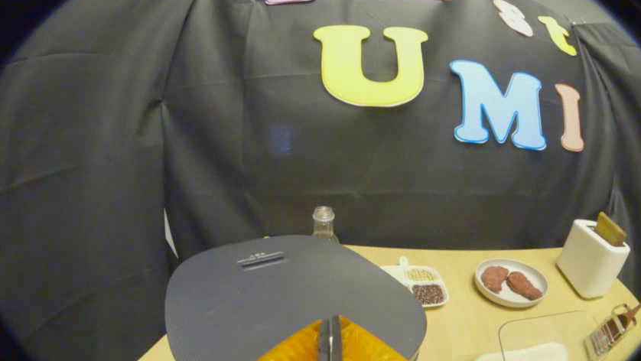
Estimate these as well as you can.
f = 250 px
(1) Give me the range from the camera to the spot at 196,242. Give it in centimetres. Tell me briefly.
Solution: In this image, the depth of the spot at 196,242 is roughly 80.8 centimetres.
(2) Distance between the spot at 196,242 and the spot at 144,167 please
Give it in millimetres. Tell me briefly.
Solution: Measured in 3D, the distance from the spot at 196,242 to the spot at 144,167 is 369 millimetres.
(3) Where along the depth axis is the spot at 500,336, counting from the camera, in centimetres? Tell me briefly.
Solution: The z-distance from the camera to the spot at 500,336 is 25.1 centimetres.
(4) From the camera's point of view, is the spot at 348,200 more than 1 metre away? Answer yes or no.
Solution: no
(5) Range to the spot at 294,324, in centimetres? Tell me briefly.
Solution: The depth of the spot at 294,324 is 15.3 centimetres.
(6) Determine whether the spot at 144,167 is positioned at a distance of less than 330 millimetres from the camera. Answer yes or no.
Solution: no
